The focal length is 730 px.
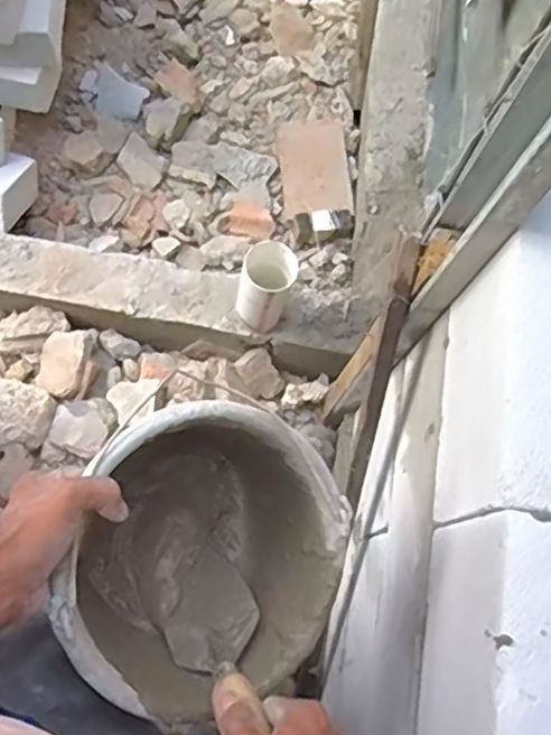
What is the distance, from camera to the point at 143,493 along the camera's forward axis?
27.13 inches

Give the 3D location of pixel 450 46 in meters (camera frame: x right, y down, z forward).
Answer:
(0.352, -0.646, 1.459)

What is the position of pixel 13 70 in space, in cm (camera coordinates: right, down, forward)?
(-53.7, -61.0, 145.1)

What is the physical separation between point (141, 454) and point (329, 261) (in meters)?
1.119

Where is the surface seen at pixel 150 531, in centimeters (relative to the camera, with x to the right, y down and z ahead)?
(-11.4, 15.0, 67.1)

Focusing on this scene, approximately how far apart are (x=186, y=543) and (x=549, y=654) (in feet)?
1.024

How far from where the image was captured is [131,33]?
1917 millimetres

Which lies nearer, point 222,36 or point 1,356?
point 1,356

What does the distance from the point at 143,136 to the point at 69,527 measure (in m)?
1.468

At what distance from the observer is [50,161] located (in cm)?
175.9

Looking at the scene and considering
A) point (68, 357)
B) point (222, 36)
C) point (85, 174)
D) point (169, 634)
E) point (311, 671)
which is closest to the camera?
point (169, 634)

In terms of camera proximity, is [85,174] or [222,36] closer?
[85,174]

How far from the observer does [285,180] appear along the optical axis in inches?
69.94

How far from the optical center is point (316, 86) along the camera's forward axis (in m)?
1.889

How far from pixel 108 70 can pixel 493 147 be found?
4.732ft

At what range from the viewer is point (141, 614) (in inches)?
26.03

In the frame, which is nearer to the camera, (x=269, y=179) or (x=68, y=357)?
(x=68, y=357)

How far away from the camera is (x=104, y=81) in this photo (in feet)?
5.925

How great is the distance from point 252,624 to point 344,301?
3.166 ft

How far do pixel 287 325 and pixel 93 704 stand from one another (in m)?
1.019

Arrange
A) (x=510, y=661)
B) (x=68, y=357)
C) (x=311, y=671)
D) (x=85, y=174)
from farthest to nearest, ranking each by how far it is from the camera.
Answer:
1. (x=85, y=174)
2. (x=68, y=357)
3. (x=311, y=671)
4. (x=510, y=661)

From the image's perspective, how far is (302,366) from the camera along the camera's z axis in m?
1.641

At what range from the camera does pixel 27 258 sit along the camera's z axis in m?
1.481
